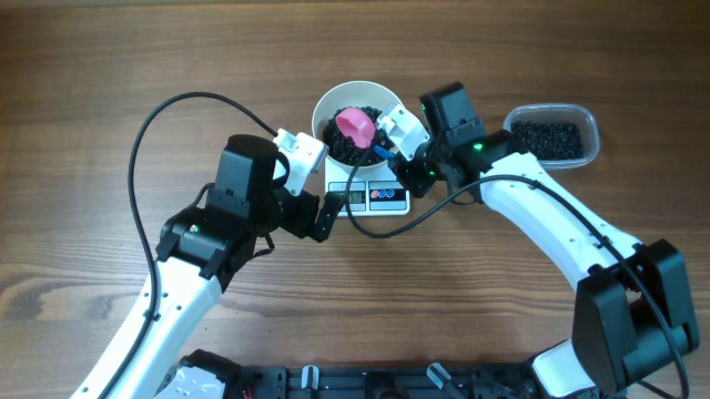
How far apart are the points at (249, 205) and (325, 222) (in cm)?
14.9
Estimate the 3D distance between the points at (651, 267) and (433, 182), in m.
0.35
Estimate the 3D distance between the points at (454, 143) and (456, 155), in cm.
3.0
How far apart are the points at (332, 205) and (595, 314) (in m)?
0.35
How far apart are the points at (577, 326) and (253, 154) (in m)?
0.36
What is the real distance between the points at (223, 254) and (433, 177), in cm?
34.5
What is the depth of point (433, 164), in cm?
71.2
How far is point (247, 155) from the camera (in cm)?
53.1
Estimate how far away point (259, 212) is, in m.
0.59
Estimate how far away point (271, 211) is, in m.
0.61
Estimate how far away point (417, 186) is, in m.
0.76
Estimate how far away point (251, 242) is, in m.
0.55
